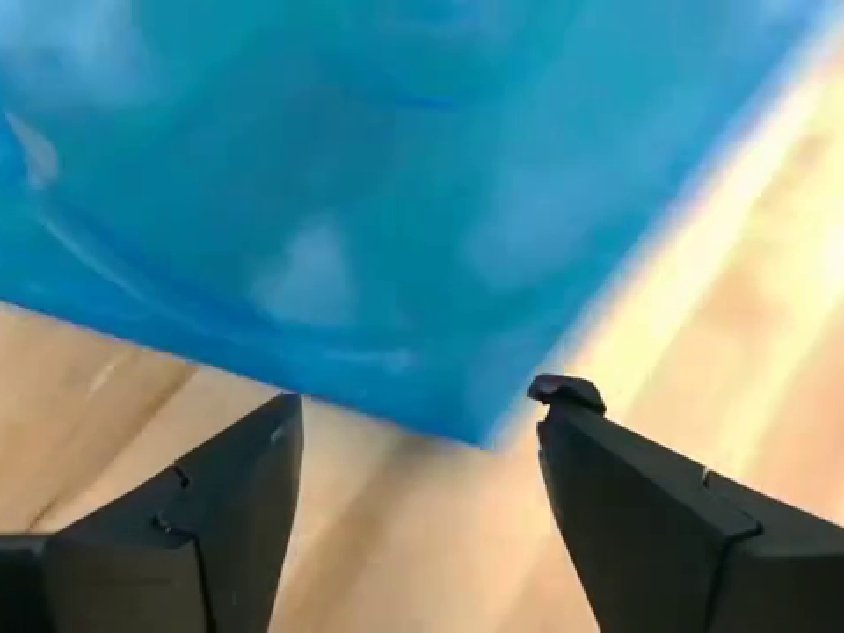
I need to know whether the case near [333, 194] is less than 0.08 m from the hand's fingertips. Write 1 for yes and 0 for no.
1

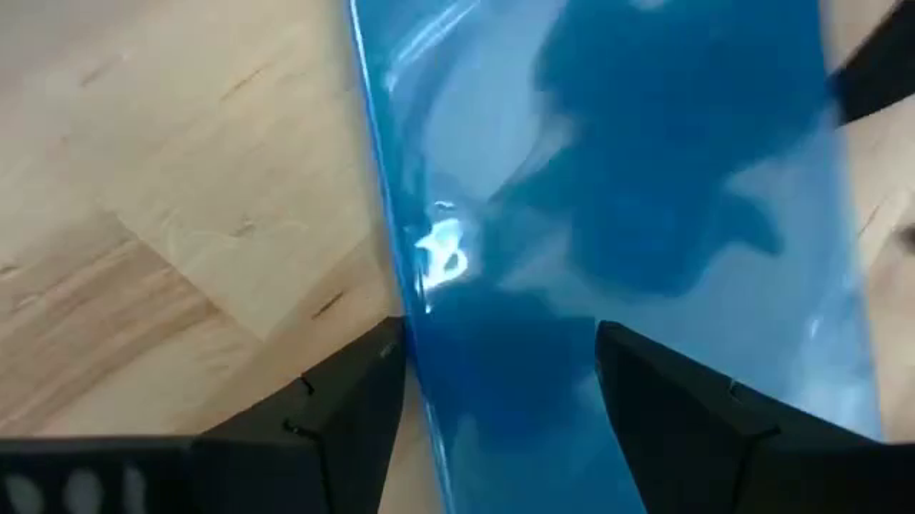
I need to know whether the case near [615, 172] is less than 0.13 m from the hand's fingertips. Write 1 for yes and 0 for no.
1

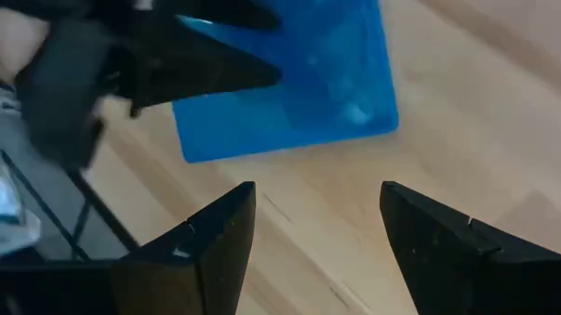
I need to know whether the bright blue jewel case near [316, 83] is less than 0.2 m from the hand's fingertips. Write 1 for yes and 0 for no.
1

